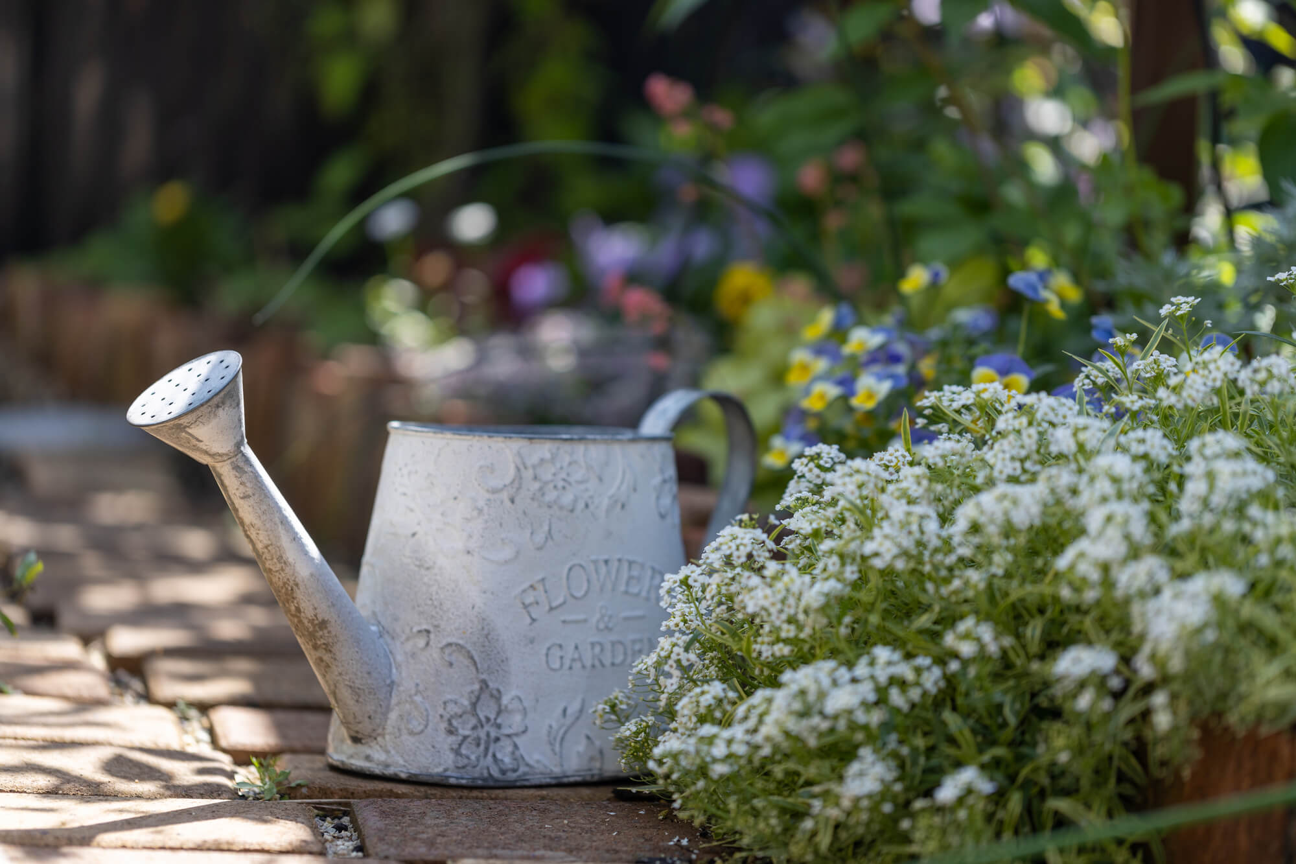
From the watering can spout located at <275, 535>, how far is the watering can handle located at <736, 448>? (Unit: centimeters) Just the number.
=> 23.6
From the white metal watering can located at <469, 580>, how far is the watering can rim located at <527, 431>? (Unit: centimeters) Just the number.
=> 10.2
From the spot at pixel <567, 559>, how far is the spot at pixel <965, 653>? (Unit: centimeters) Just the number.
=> 22.4
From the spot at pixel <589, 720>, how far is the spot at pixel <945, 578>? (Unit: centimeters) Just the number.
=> 20.3
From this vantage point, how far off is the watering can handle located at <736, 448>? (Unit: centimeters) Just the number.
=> 90.6
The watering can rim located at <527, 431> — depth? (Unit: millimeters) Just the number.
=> 890
